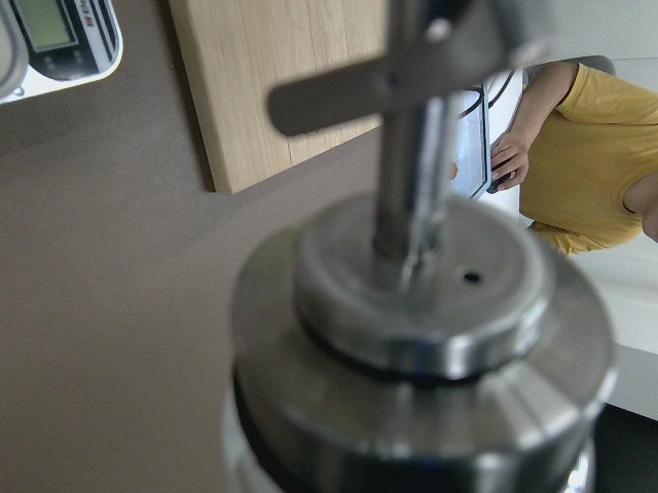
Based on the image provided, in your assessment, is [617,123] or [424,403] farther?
[617,123]

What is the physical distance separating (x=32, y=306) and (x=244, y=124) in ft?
0.55

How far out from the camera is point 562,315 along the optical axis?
0.11 metres

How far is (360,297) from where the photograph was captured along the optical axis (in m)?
0.10

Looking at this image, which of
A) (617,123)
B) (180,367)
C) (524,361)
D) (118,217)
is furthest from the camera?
(617,123)

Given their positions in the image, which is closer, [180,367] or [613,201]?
[180,367]

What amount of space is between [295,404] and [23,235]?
21.1 cm

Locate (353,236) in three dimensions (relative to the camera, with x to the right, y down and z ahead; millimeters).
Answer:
(6, -2, 119)

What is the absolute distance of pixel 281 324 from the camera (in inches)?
4.40

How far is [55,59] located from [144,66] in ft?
0.21

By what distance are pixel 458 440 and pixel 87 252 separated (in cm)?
24.3

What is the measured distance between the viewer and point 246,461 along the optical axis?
11.6cm

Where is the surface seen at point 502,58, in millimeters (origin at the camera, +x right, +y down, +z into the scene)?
(30, -32, 82)

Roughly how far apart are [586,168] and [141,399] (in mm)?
1233

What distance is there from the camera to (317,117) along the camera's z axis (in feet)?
0.31

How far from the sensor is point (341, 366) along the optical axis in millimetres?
103

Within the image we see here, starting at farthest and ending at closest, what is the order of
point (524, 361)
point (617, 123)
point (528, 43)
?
point (617, 123) → point (524, 361) → point (528, 43)

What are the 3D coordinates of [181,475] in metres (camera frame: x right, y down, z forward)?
(-0.112, 0.173, 0.357)

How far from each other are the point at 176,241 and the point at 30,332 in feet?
0.32

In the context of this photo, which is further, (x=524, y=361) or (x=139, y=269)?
(x=139, y=269)

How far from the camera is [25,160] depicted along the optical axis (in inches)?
9.33

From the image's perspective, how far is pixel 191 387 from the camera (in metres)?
0.35

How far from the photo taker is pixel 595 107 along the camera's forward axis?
115.7 centimetres
